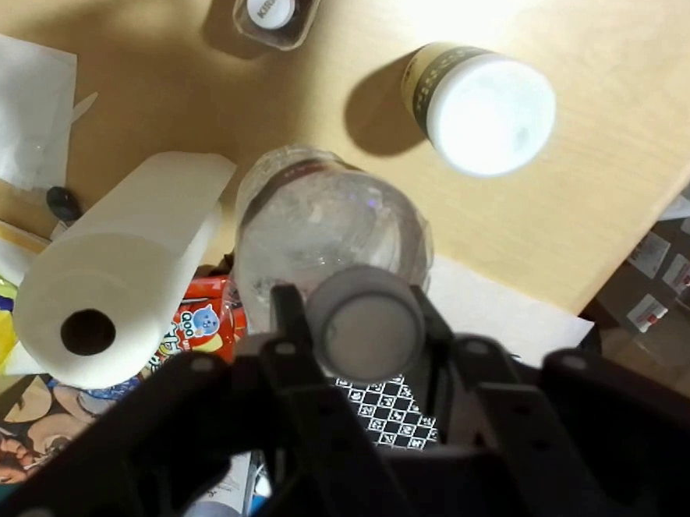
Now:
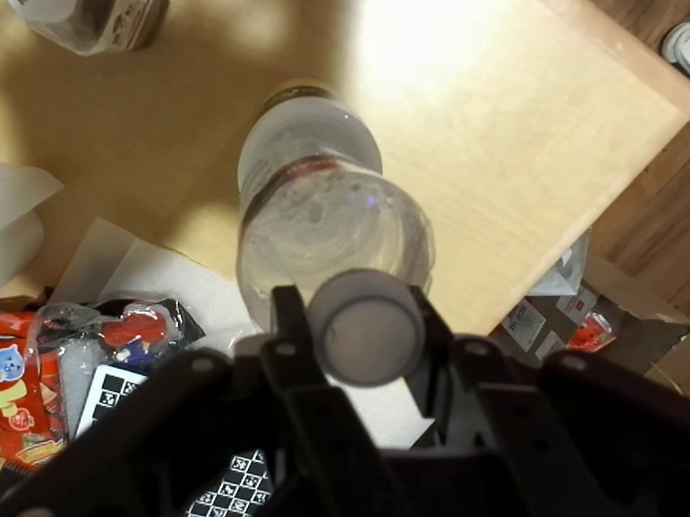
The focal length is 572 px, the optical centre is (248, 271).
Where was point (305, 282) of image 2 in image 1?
moved
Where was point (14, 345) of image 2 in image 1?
[209, 305]
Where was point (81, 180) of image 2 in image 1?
[250, 159]
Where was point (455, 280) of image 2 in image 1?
[596, 204]
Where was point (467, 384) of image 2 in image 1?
on the gripper
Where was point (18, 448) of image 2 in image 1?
hidden
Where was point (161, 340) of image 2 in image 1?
hidden
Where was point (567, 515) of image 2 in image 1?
on the gripper
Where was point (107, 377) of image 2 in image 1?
hidden
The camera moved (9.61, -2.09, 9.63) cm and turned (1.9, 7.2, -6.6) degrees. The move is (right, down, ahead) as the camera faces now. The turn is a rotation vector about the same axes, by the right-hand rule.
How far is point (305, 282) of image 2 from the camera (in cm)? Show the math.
In image 1: it moved, so can't triangulate
Depth by eye ≈ 19.4 cm
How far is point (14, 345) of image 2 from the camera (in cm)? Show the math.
In image 1: (209, 305)
Lens distortion: small
Corrected for the turn = (209, 305) rotated by (-1.9, -7.2, 6.6) degrees = (131, 316)
Parallax in x = 131 - 14 = 117 px
Pixels from centre = 131 - 248 = -117 px
Depth = (focal length × move right - pixels from centre × move ahead) / parallax = (572 × 9.61 - (-117) × 9.63) / 117 = (5496.92 - (-1126.71)) / 117 = 6623.63 / 117 = 56.6 cm
